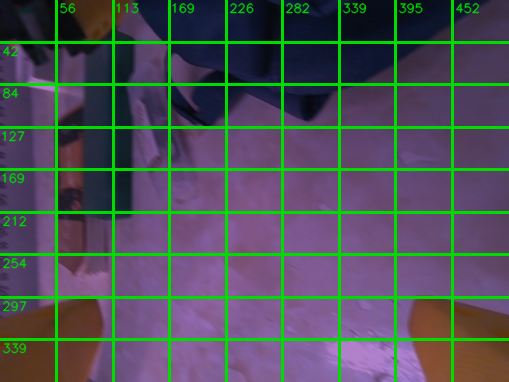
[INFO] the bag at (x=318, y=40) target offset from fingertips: 2.9 centimeters to the right, then 7.4 centimeters up, then 8.8 centimeters forward
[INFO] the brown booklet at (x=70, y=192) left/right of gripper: left
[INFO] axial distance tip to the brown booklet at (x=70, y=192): 30.4 centimeters
